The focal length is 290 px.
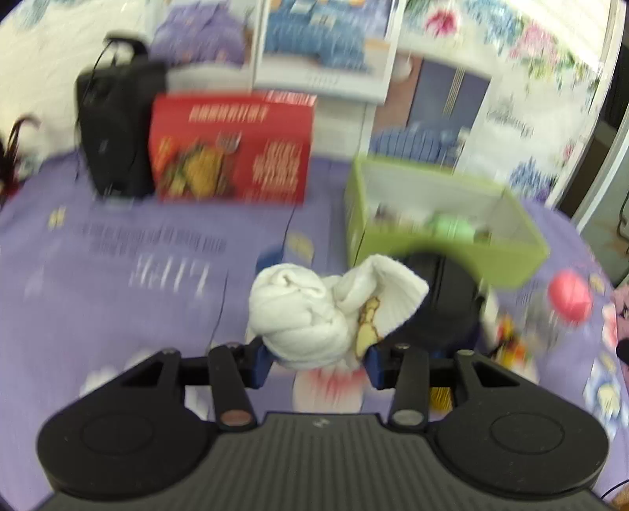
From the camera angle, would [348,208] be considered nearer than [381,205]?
Yes

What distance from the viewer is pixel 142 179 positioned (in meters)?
0.364

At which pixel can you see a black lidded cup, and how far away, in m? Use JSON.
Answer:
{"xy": [444, 299], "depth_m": 0.195}

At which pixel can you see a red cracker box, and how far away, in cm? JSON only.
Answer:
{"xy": [232, 149], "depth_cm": 35.7}

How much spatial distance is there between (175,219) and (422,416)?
0.397 metres

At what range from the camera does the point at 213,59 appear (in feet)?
1.190

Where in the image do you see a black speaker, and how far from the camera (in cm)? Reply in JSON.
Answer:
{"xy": [114, 138], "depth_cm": 30.6}

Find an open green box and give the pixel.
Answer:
(452, 252)

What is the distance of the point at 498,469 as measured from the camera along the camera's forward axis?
0.038m

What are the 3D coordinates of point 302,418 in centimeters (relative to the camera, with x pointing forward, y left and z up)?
(6.0, 0.5, -3.6)

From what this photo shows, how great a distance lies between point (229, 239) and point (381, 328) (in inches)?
11.29

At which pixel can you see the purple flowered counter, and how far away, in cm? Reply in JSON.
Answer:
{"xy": [118, 299], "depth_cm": 26.9}

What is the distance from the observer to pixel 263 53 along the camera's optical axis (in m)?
0.357

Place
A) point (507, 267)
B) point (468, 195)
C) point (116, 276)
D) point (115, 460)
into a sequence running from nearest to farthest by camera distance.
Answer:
point (115, 460)
point (116, 276)
point (507, 267)
point (468, 195)

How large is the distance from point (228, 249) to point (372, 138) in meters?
0.318

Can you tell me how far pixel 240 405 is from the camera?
65 mm

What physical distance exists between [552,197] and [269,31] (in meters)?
0.704

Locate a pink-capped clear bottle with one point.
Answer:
[570,297]

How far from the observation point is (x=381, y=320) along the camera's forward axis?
0.398ft

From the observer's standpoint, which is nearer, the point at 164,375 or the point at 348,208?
the point at 164,375

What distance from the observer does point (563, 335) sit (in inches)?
9.51

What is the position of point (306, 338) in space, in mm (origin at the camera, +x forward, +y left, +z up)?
(114, 7, -31)

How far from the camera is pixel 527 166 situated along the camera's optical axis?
488mm
